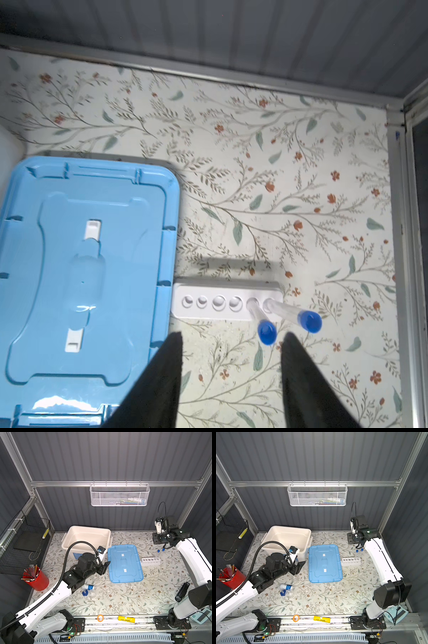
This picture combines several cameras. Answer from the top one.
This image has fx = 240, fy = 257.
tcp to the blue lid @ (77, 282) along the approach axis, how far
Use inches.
~7.8in
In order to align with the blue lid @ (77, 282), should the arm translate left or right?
left
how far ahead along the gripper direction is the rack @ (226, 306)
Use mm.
~160mm
